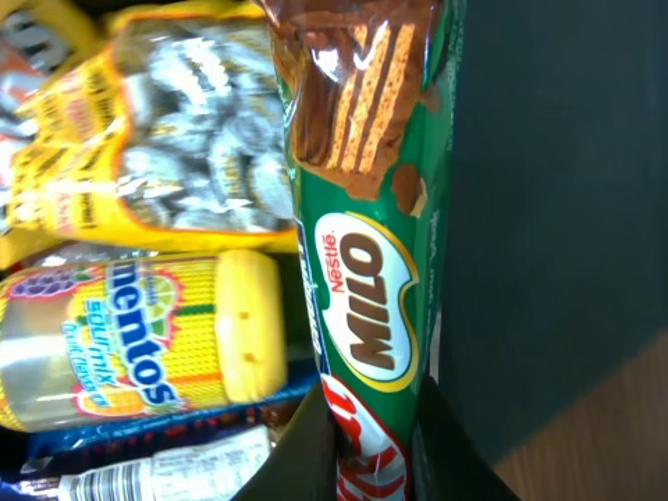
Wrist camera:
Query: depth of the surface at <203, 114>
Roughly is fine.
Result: 6 in
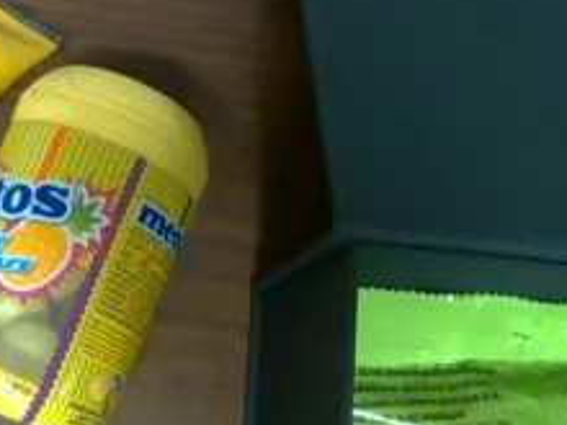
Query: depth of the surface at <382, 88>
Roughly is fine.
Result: 9 in
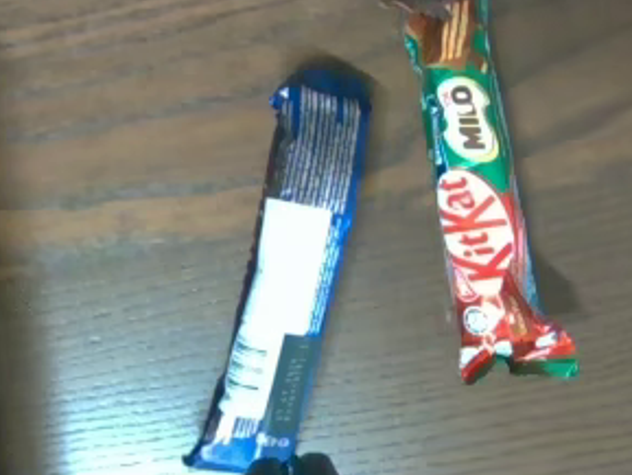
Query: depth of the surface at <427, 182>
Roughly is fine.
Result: 10 in
